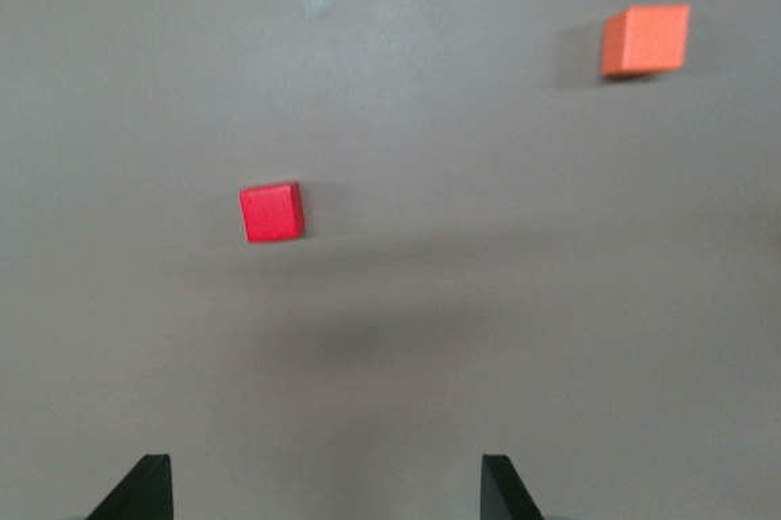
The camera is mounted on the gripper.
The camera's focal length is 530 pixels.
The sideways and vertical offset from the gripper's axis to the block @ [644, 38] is 24.8 cm right and 23.0 cm up.
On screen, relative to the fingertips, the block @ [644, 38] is higher.
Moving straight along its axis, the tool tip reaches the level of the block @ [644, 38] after 29.5 cm.
